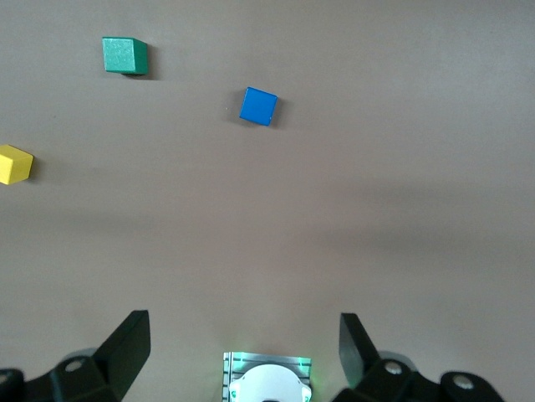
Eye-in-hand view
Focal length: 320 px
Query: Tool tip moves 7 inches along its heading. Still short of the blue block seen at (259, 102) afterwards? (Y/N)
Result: Y.
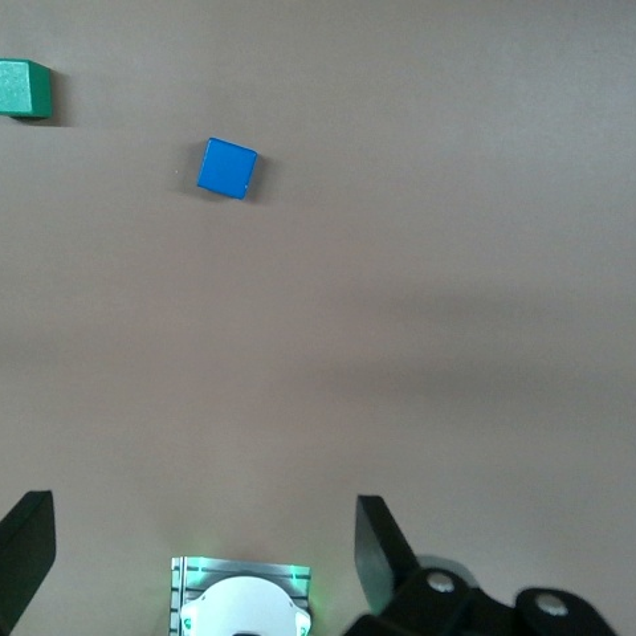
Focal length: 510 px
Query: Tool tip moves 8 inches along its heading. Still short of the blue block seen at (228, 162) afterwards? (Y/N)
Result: Y.
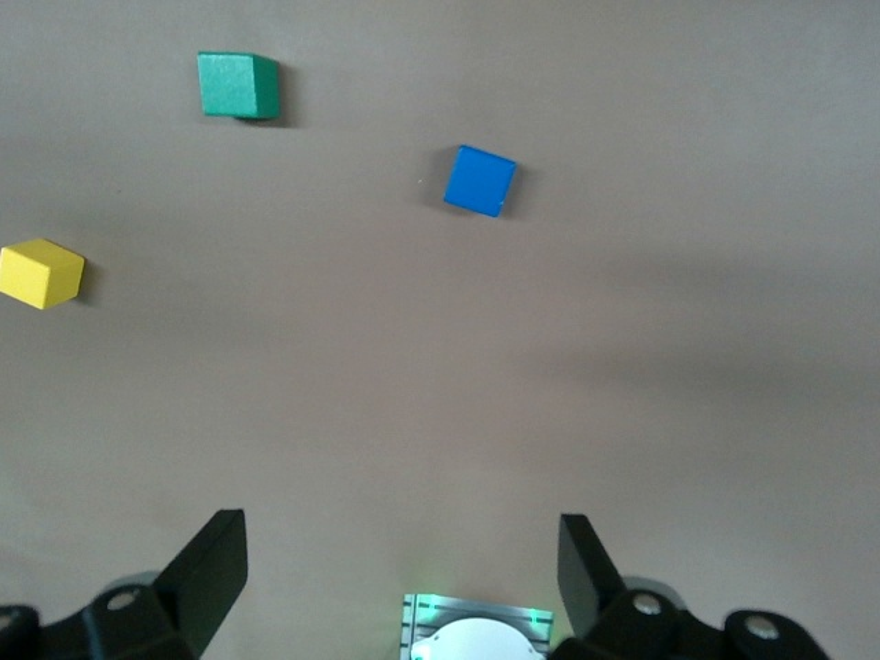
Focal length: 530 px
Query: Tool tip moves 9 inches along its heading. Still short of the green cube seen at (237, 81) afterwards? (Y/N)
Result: Y.
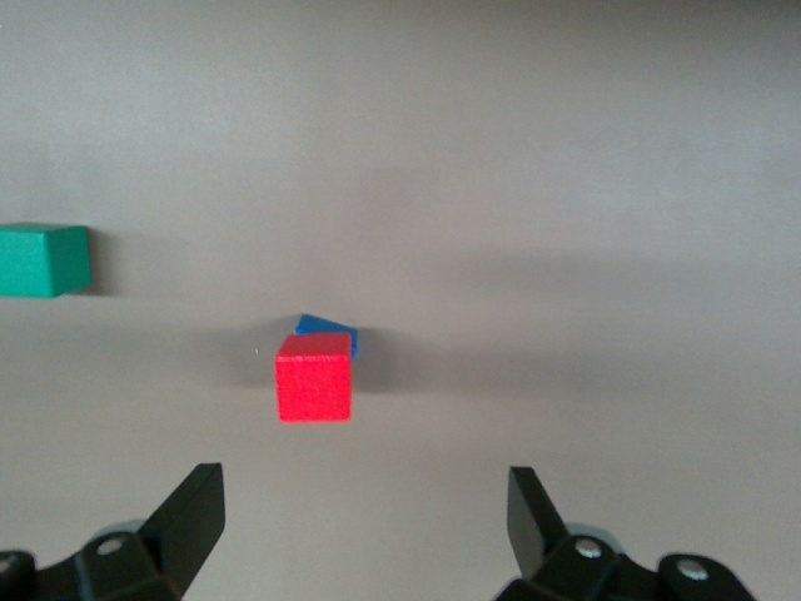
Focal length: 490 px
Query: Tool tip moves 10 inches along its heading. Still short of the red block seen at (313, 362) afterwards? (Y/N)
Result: N.
